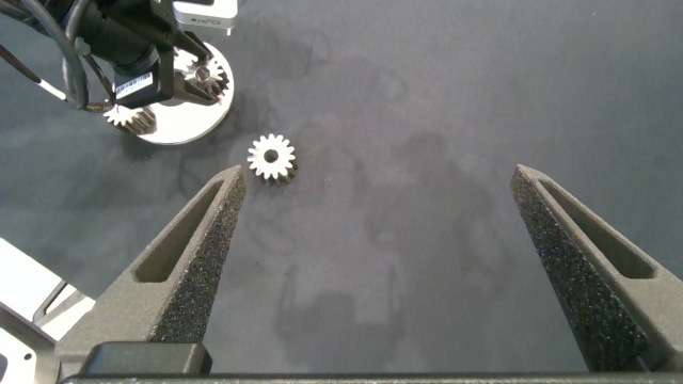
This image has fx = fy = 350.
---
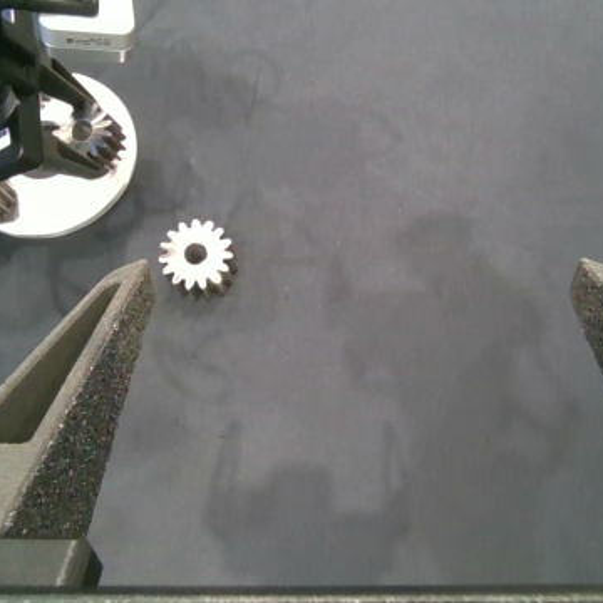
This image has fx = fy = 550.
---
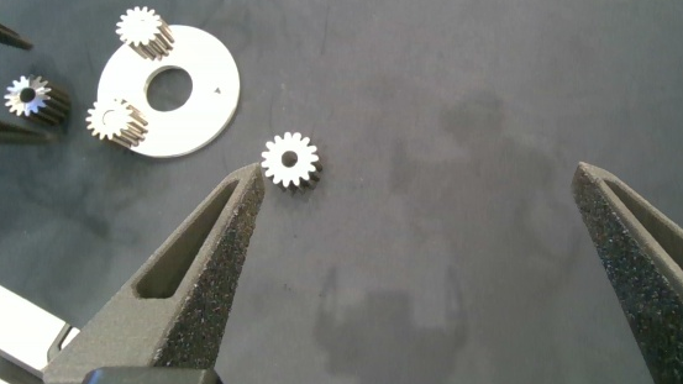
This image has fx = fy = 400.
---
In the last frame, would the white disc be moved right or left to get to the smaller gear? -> right
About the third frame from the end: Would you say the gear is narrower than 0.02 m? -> no
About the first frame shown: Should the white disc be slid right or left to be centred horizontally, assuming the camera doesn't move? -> right
